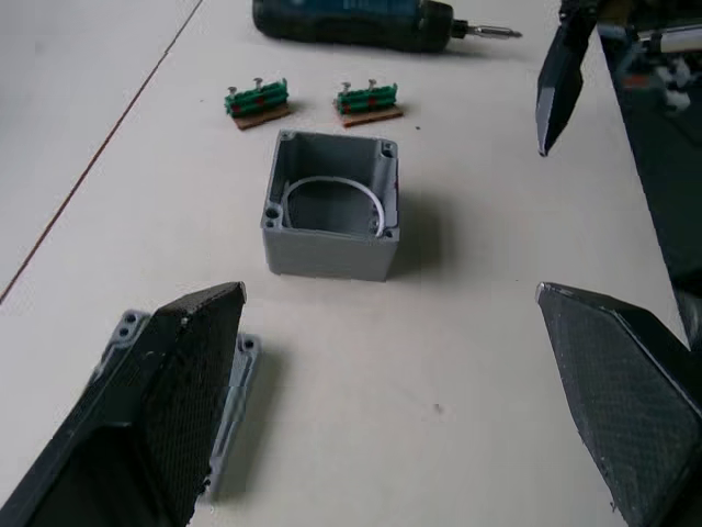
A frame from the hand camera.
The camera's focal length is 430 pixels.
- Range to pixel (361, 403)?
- Around 21.2 centimeters.
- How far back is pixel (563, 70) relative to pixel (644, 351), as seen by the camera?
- Around 16.1 centimeters.
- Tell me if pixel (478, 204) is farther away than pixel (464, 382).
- Yes.
